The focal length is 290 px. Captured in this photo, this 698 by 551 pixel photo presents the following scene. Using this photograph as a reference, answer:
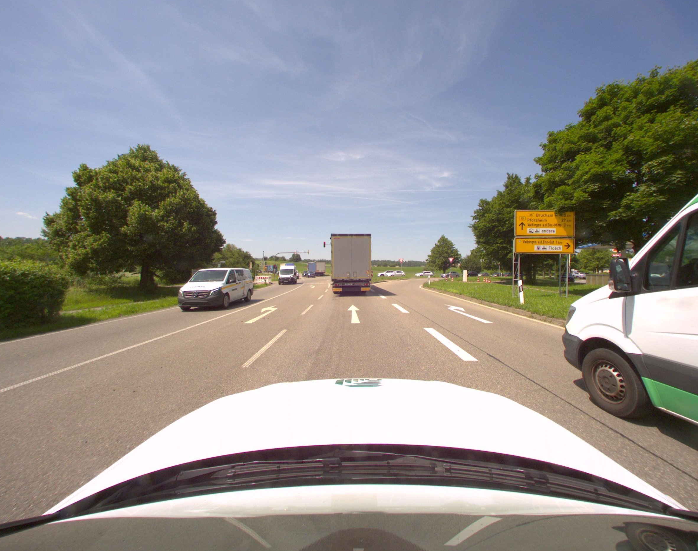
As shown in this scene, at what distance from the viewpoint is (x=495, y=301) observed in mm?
12344

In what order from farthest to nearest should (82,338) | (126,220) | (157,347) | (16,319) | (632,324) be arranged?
(126,220) → (16,319) → (82,338) → (157,347) → (632,324)

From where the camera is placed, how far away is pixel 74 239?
877 inches

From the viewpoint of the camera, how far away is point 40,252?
24.0m

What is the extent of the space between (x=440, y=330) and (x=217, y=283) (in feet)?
32.2

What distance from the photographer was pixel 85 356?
5.49 m

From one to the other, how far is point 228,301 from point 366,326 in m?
7.65

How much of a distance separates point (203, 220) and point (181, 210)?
1570 millimetres

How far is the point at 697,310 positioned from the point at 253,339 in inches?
264

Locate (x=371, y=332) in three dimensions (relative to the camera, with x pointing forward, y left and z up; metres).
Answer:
(7.31, -0.60, -1.44)

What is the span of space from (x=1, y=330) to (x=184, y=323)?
4.50 metres

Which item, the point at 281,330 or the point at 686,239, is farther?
the point at 281,330

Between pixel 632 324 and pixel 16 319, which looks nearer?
pixel 632 324

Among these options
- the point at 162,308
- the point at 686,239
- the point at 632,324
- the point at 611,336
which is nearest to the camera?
the point at 686,239

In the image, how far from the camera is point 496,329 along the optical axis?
24.6 feet

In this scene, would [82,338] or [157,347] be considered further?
[82,338]

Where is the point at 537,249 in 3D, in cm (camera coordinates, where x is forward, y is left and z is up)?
(1331, -896, 120)

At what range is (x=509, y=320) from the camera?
29.0ft

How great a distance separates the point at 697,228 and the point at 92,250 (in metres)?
24.3

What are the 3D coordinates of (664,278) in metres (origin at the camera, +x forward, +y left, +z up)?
(2.37, -2.68, -0.02)

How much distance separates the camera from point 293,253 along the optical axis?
199 feet

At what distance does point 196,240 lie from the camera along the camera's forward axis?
24.9 meters

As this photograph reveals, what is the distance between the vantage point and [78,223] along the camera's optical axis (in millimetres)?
19919
